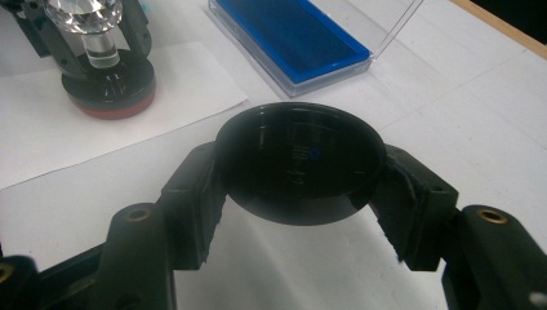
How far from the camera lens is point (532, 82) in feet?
0.935

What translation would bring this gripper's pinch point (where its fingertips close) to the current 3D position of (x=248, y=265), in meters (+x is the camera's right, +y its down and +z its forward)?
(-0.021, 0.048, 0.025)

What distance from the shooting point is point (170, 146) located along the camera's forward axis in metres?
0.170

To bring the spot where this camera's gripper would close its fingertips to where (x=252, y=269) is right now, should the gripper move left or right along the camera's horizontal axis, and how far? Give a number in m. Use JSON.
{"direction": "left", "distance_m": 0.019}

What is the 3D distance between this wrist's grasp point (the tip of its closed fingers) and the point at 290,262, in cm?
5.6

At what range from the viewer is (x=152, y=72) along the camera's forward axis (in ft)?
0.581

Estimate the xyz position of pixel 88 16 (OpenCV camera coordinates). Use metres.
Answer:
(-0.090, -0.067, 0.135)

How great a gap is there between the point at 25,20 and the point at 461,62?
349mm

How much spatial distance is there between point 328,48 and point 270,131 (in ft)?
0.539

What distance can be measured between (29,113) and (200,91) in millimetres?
103

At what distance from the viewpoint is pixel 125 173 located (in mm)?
156

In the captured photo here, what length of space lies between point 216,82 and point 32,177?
12.4 cm

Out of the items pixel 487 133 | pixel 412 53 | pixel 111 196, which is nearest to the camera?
pixel 111 196

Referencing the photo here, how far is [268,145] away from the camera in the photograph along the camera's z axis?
0.096 metres

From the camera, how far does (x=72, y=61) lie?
0.472 feet

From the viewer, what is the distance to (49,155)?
0.155 meters

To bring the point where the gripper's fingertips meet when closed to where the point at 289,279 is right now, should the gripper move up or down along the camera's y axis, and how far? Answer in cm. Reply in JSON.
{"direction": "down", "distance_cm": 5.4}

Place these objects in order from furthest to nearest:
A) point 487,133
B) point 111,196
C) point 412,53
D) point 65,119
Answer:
point 412,53 → point 487,133 → point 65,119 → point 111,196

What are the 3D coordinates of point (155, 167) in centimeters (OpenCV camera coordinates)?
(-6.8, 0.7, 16.1)

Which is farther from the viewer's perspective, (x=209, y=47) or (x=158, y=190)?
(x=209, y=47)

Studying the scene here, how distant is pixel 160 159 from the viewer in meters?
0.164

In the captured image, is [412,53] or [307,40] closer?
[307,40]

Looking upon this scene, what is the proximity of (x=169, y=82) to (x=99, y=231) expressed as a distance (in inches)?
4.41

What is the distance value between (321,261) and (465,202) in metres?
0.110

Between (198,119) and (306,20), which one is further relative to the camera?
(306,20)

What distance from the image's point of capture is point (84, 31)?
0.454 feet

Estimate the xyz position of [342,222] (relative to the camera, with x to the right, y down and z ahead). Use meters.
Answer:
(0.039, 0.039, 0.159)
